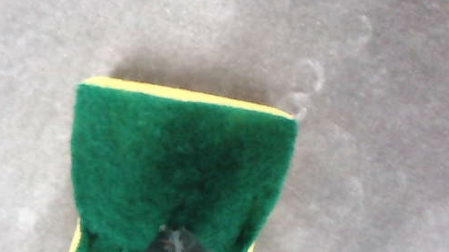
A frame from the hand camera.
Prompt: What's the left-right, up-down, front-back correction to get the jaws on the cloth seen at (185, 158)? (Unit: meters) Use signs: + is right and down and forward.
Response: 0.004, -0.026, 0.008

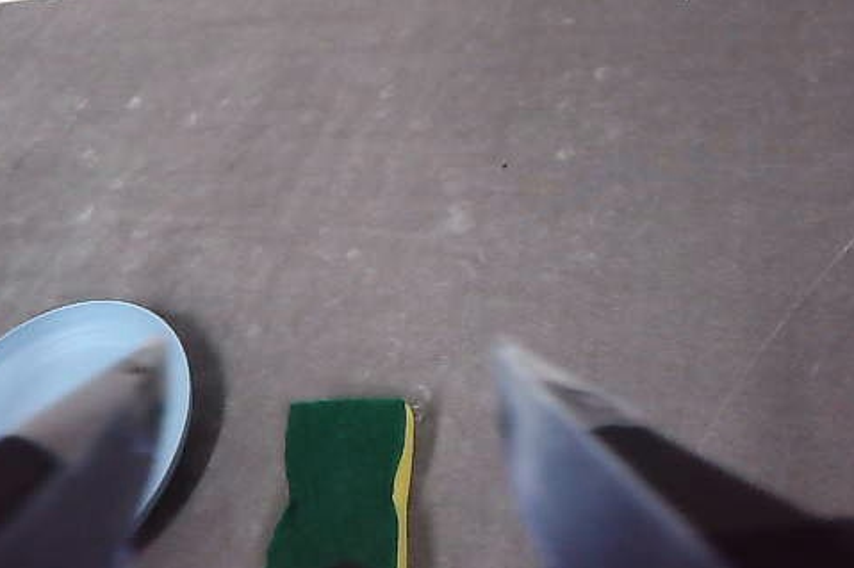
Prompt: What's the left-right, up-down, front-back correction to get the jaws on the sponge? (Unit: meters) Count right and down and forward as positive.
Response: 0.005, 0.208, 0.212

